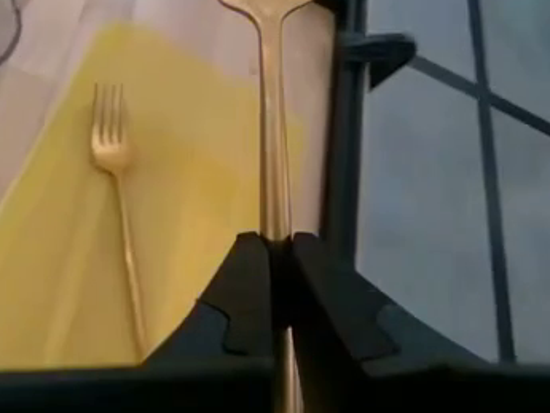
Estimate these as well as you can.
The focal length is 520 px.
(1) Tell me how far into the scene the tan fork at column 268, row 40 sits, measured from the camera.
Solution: About 11.7 cm
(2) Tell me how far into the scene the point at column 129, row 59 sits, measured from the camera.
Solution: About 32.7 cm
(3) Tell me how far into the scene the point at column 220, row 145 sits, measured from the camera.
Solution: About 34.2 cm
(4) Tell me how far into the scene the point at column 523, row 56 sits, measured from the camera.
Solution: About 223.6 cm
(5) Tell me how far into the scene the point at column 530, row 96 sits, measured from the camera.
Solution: About 216.0 cm
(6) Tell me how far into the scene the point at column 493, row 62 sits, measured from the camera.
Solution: About 210.8 cm
